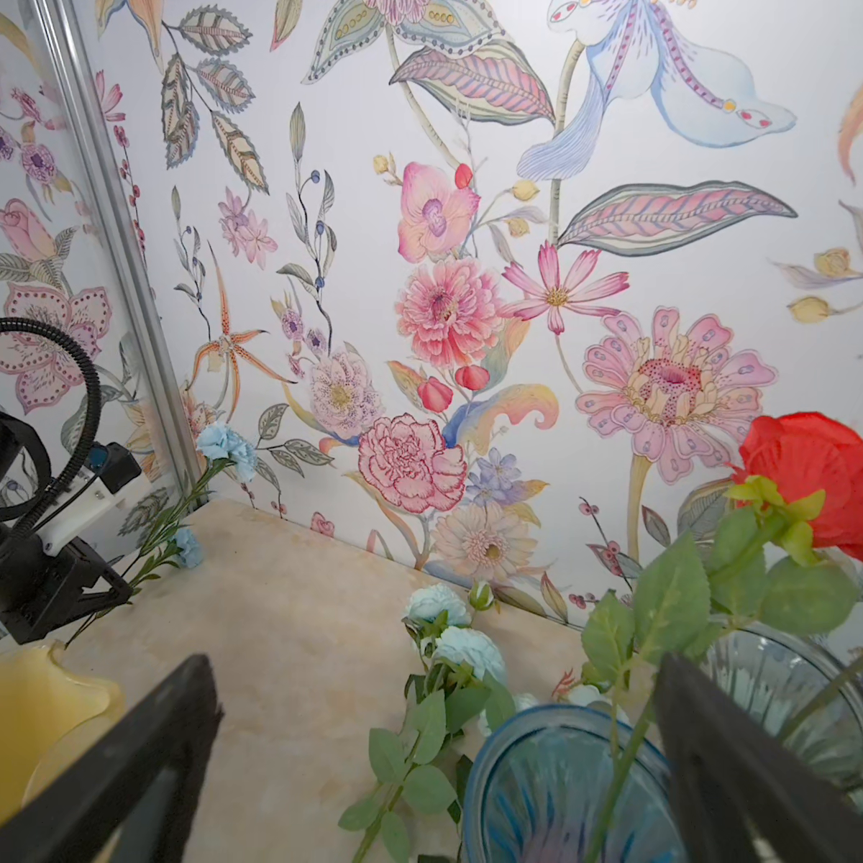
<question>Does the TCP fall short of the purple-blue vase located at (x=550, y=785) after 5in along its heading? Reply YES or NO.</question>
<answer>NO</answer>
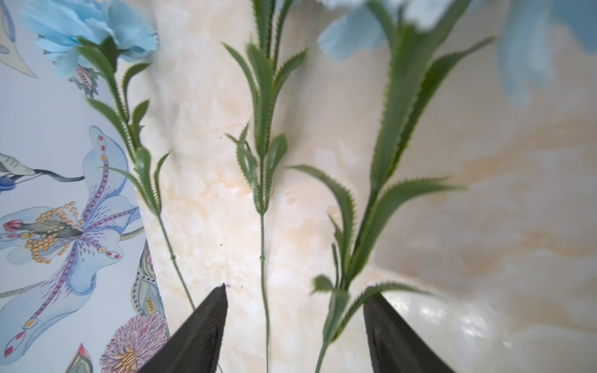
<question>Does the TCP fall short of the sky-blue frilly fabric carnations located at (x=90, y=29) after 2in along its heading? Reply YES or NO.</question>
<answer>YES</answer>
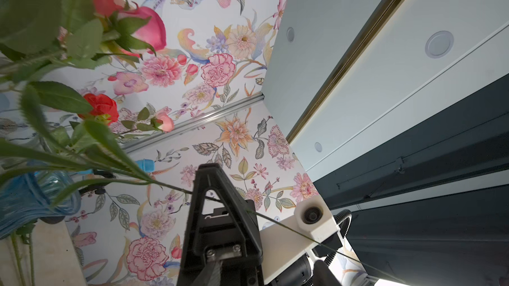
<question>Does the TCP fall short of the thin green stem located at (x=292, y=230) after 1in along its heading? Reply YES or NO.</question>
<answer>YES</answer>
